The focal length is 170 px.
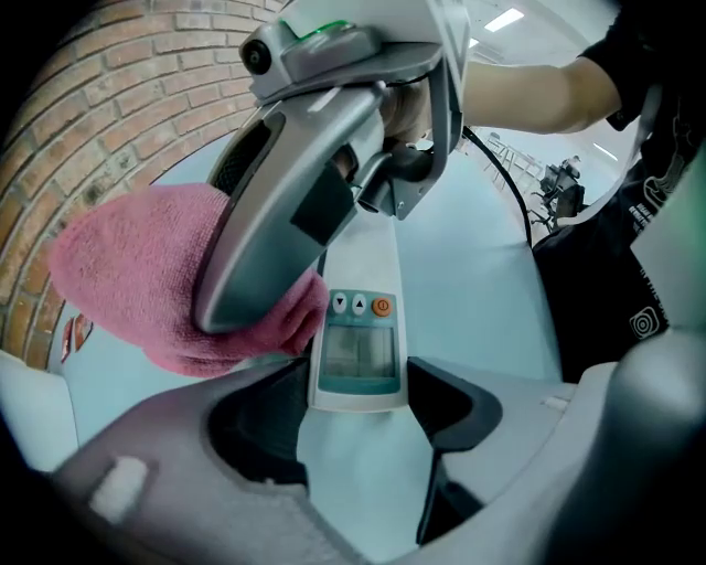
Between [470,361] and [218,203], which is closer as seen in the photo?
[218,203]

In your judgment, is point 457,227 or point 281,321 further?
point 457,227

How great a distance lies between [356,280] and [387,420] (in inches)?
3.47

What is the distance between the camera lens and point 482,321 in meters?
0.123

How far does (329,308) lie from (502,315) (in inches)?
6.31

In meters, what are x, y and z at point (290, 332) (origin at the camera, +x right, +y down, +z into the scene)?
(-0.044, 0.037, 0.104)

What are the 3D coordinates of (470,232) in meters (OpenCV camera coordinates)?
(0.143, -0.057, 0.183)

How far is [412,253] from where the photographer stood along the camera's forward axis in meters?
0.151

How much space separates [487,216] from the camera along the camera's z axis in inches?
8.34

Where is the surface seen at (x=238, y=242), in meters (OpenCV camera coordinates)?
(-0.041, -0.012, 0.051)

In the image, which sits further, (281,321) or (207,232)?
(281,321)

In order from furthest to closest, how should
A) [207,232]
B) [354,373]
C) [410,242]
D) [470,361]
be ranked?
[410,242]
[470,361]
[354,373]
[207,232]

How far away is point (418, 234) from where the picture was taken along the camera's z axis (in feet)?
0.546

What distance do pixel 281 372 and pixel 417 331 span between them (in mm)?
95

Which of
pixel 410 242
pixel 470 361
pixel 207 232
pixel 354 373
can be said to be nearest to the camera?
pixel 207 232

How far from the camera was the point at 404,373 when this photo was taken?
2.68 inches

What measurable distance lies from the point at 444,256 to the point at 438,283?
35 millimetres

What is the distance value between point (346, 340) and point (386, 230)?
75 millimetres

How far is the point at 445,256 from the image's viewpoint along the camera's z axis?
155 millimetres

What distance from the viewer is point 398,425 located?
81mm

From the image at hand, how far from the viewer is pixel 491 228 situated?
19.7cm

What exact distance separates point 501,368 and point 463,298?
0.069 metres

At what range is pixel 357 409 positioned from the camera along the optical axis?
0.209 ft
